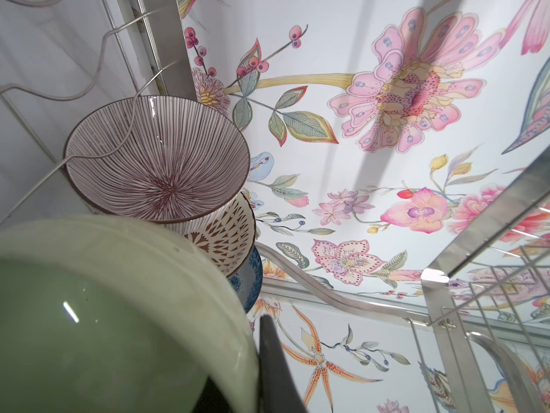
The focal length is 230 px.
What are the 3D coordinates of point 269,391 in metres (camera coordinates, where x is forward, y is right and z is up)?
(0.061, -0.002, -0.044)

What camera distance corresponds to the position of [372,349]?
1.915 feet

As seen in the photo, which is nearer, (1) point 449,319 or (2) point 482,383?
(2) point 482,383

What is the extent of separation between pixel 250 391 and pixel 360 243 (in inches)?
18.11

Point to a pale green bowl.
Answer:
(67, 322)

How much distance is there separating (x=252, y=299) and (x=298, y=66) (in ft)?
0.826

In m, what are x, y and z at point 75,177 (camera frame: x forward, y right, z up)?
(0.115, -0.112, 0.015)

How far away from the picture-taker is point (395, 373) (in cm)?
55.8

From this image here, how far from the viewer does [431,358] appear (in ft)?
1.905

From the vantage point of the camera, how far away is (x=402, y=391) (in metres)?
0.540

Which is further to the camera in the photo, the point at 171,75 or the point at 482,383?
the point at 482,383

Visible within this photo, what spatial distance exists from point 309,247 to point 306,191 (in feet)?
0.520

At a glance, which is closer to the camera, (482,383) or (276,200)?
(482,383)

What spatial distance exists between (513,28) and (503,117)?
0.299ft

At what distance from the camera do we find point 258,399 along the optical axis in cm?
6.3

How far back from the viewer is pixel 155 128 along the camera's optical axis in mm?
173

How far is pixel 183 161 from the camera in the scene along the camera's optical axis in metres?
0.184

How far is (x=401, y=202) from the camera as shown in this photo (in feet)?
1.315
